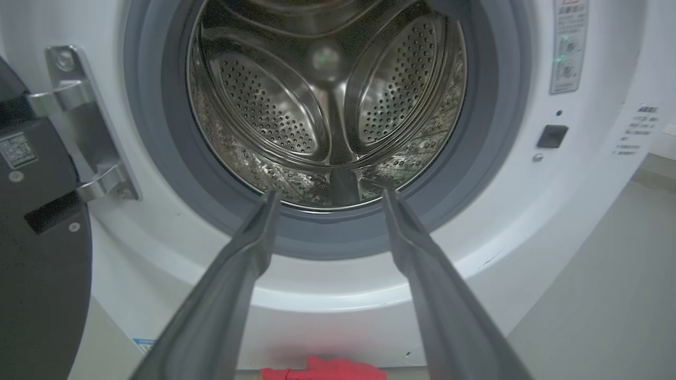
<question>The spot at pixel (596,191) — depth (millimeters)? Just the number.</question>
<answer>249</answer>
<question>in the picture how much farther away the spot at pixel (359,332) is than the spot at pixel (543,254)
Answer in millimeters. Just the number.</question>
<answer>87</answer>
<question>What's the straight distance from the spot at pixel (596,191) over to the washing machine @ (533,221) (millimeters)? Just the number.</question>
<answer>63</answer>
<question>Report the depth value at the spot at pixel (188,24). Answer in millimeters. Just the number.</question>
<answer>224</answer>
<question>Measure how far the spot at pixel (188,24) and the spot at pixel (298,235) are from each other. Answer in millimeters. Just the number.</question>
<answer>241</answer>
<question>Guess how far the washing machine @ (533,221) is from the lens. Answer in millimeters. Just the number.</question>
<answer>278</answer>
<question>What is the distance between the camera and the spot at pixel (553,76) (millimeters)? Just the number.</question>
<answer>206</answer>
